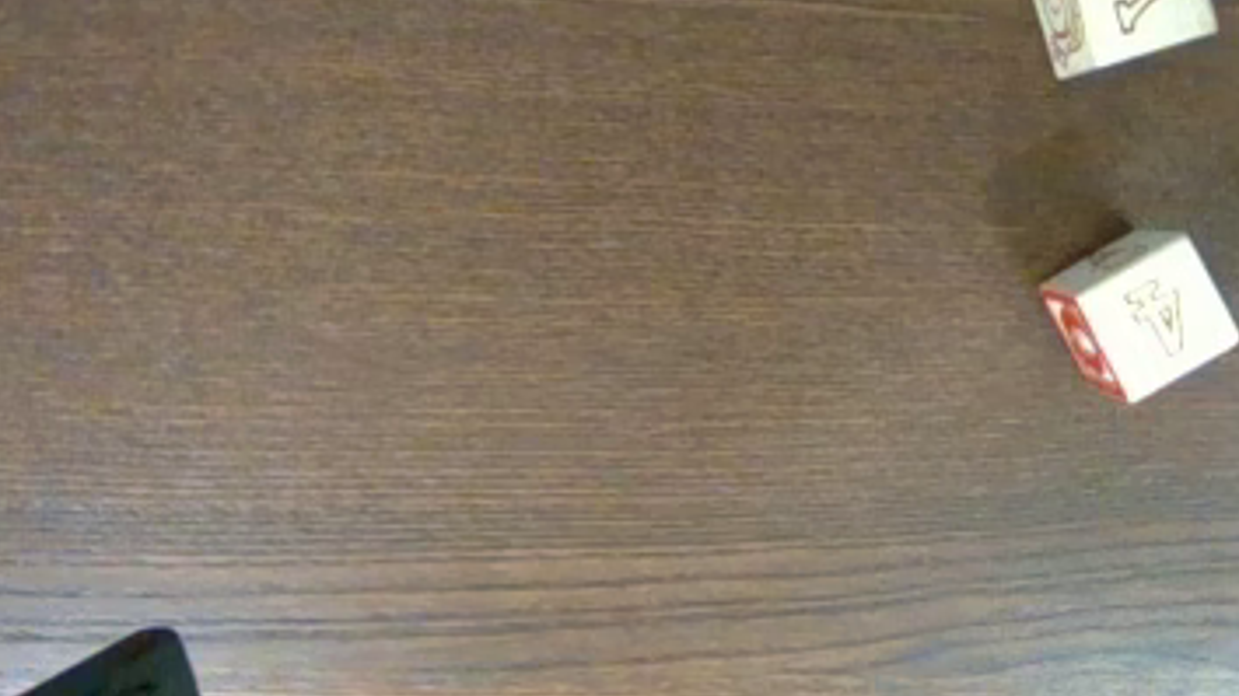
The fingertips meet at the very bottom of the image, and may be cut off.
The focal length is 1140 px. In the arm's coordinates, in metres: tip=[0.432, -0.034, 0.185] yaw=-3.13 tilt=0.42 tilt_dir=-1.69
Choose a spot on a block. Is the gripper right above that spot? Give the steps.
Block: pixel (1132, 302)
Spot straight below the gripper: (719, 387)
Offset right in the picture ≈ 0.095 m
Offset up in the picture ≈ 0.023 m
Picture right, in the arm's axes = (cos(yaw), sin(yaw)) = (cos(-3.13), sin(-3.13)) = (-1.000, -0.012)
Picture up, in the arm's axes = (-sin(yaw), cos(yaw)) = (0.012, -1.000)
Move = offset right × picture right + offset up × picture up = 0.095 × (-1.000, -0.012) + 0.023 × (0.012, -1.000) = (-0.095, -0.024) m
Target = tip + move = (0.432, -0.034) + (-0.095, -0.024) = (0.337, -0.058) m
Distance to move = √((-0.095)² + (-0.024)²) = 0.098 m
Lined up (within 0.02 m)? 0.098 ≥ 0.02, so no
